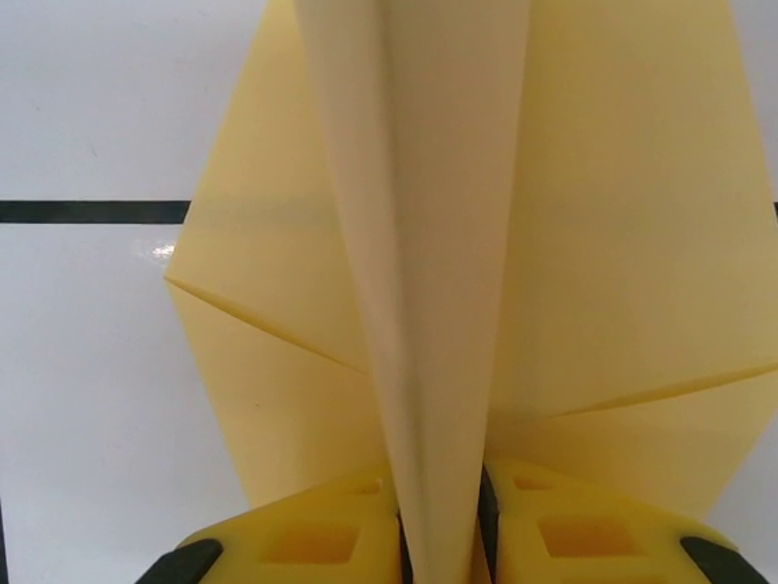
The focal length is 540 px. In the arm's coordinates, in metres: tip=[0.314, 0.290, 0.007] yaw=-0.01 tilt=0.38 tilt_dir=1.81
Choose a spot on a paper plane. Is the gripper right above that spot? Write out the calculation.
Paper plane: at (641, 225)
Going straight down, the gripper lands at: (447, 484)
Error right in the image ≈ 0.031 m
Error up in the image ≈ 0.043 m
Image right, in the arm's axes = (cos(yaw), sin(yaw)) = (cos(-0.01), sin(-0.01)) = (1.000, -0.010)
Image up, in the arm's axes = (-sin(yaw), cos(yaw)) = (0.010, 1.000)
Move = error right × image right + error up × image up = 0.031 × (1.000, -0.010) + 0.043 × (0.010, 1.000) = (0.031, 0.043) m
Target = tip + move = (0.314, 0.290) + (0.031, 0.043) = (0.345, 0.333) m
Distance to move = √(0.031² + 0.043²) = 0.053 m
Lined up (within 0.02 m)? 0.053 ≥ 0.02, so no
